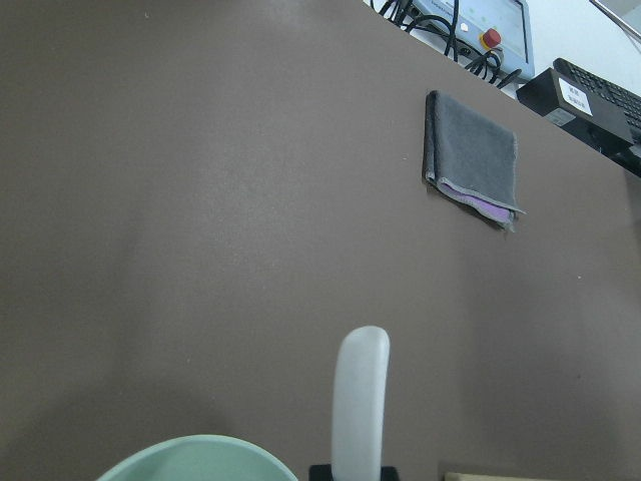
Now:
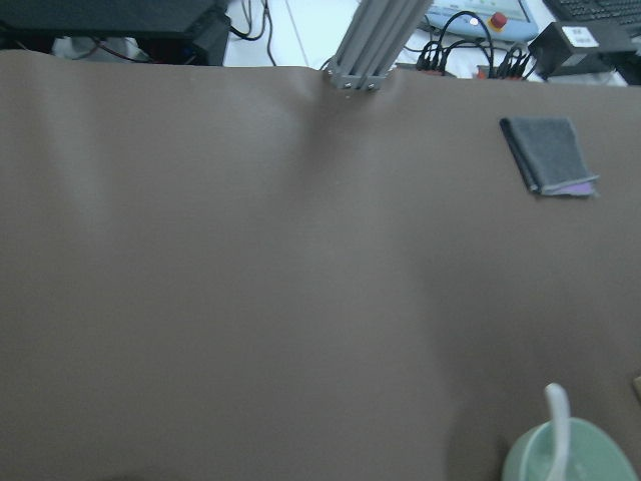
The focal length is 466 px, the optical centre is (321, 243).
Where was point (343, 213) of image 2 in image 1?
[125, 47]
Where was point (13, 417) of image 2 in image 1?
out of view
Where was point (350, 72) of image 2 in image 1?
out of view
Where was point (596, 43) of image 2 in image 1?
[590, 112]
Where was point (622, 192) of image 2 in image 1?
[548, 248]
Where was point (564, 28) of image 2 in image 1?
[561, 80]
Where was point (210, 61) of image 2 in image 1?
out of view
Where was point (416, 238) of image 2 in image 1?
[220, 134]
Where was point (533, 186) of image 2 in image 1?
[430, 173]
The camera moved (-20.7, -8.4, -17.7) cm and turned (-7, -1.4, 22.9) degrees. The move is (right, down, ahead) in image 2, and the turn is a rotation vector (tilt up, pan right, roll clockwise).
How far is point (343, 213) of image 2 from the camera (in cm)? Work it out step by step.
Same point in image 1: (125, 47)
Lens distortion: small
Corrected for the turn = (125, 47) rotated by (7, 1.4, -22.9) degrees = (55, 76)
Parallax in x = 55 - 343 = -288 px
Pixels from centre = 55 - 321 = -266 px
Depth = (focal length * move right - pixels from centre * move ahead) / parallax = (466 * (-20.7) - (-266) * (-17.7)) / (-288) = (-9646.2 - 4708.2) / (-288) = -14354.4 / (-288) = 49.8 cm
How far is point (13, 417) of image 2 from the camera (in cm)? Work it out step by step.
Same point in image 1: out of view, so can't triangulate
Depth by eye ≈ 32.8 cm
